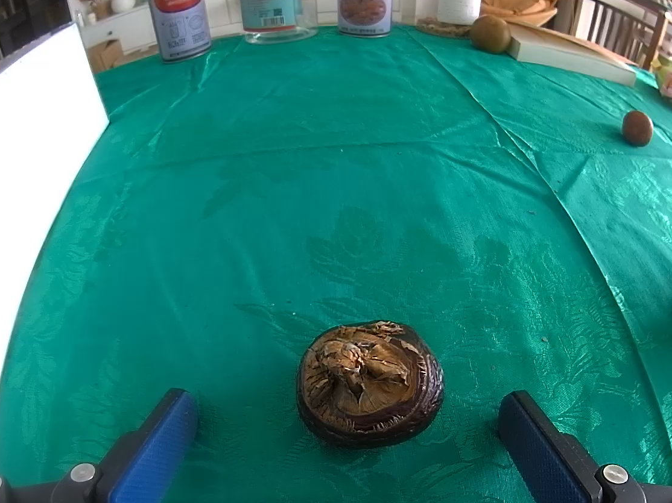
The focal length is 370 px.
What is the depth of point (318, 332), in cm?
13.0
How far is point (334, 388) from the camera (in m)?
0.094
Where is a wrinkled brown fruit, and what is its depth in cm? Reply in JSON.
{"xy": [370, 381], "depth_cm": 9.2}
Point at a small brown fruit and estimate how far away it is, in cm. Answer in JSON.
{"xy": [487, 33], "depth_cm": 31.5}
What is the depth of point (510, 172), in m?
0.188
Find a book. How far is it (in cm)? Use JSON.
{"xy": [534, 44], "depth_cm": 31.2}
